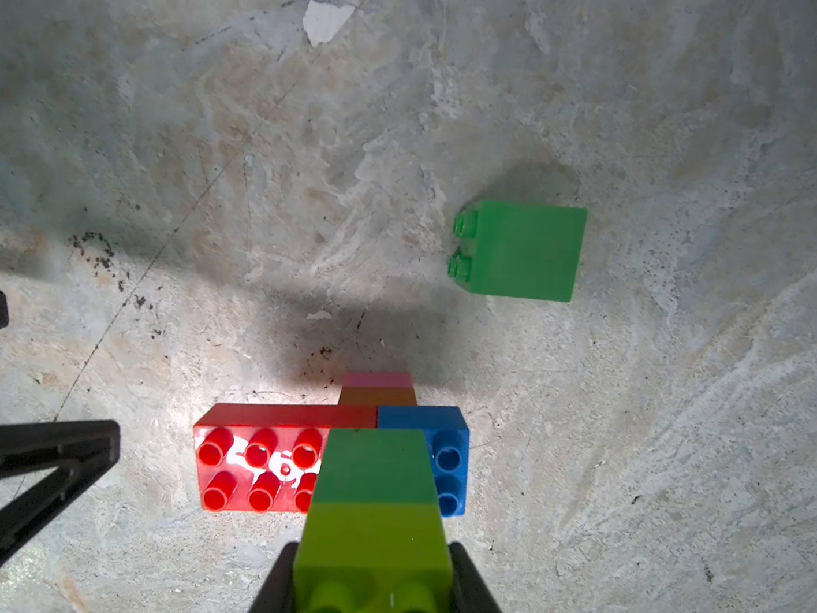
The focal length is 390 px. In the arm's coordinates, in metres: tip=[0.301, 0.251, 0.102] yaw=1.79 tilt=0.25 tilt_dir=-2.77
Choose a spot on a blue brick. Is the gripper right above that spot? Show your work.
Blue brick: at (441, 422)
Spot straight below the gripper: (367, 565)
Error right in the image ≈ 0.024 m
Error up in the image ≈ 0.016 m
Image right, in the arm's axes = (cos(yaw), sin(yaw)) = (cos(1.79), sin(1.79)) = (-0.217, 0.976)
Image up, in the arm's axes = (-sin(yaw), cos(yaw)) = (-0.976, -0.217)
Move = error right * image right + error up * image up = 0.024 * (-0.217, 0.976) + 0.016 * (-0.976, -0.217) = (-0.021, 0.020) m
Goal = tip + move = (0.301, 0.251) + (-0.021, 0.020) = (0.280, 0.271) m
Length of the move = sqrt((-0.021)^2 + 0.020^2) = 0.029 m
Lined up (within 0.02 m)? 0.029 >= 0.02, so no
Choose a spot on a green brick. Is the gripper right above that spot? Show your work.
Green brick: at (518, 253)
Spot straight below the gripper: (367, 565)
Error right in the image ≈ 0.052 m
Error up in the image ≈ 0.069 m
Image right, in the arm's axes = (cos(yaw), sin(yaw)) = (cos(1.79), sin(1.79)) = (-0.217, 0.976)
Image up, in the arm's axes = (-sin(yaw), cos(yaw)) = (-0.976, -0.217)
Move = error right * image right + error up * image up = 0.052 * (-0.217, 0.976) + 0.069 * (-0.976, -0.217) = (-0.079, 0.036) m
Goal = tip + move = (0.301, 0.251) + (-0.079, 0.036) = (0.222, 0.287) m
Length of the move = sqrt((-0.079)^2 + 0.036^2) = 0.087 m
Lined up (within 0.02 m)? 0.087 >= 0.02, so no
